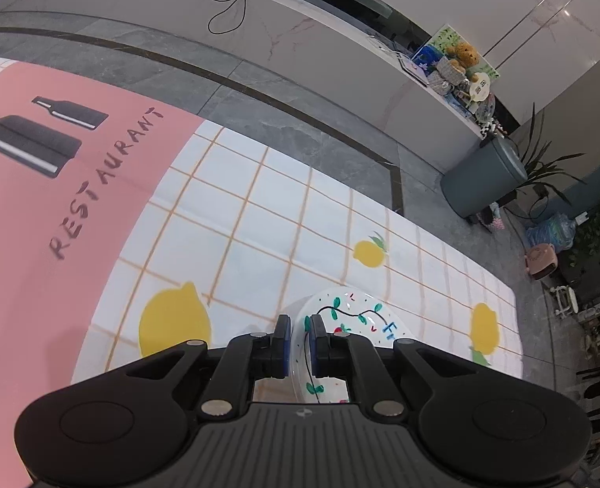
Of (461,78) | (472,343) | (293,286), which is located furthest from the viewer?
(461,78)

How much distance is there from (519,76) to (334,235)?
4.991 feet

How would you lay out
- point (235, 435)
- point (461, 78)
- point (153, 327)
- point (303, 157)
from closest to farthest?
point (235, 435)
point (153, 327)
point (303, 157)
point (461, 78)

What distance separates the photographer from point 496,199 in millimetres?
1105

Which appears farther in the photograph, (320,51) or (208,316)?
(320,51)

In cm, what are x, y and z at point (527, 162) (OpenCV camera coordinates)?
(123.4, -45.6, 120.0)

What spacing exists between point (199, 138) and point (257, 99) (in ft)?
2.654

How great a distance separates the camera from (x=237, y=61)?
0.987m

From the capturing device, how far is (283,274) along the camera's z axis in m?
0.212

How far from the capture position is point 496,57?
938mm

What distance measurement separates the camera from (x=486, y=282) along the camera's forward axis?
35.5cm

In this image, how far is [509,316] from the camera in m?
0.355

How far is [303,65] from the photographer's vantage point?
100.8cm

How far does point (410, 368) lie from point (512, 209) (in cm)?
220.6

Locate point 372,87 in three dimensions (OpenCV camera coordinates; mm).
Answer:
(291, -635, 1040)

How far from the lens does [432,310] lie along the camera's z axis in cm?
27.2

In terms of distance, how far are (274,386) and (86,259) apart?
142 millimetres

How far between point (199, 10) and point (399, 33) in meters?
0.871

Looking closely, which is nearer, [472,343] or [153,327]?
[153,327]

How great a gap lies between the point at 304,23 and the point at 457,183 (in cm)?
94.2

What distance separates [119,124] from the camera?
0.650 feet

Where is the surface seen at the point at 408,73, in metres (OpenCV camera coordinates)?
(0.433, -0.694, 0.985)

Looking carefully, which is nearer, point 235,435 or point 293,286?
point 235,435
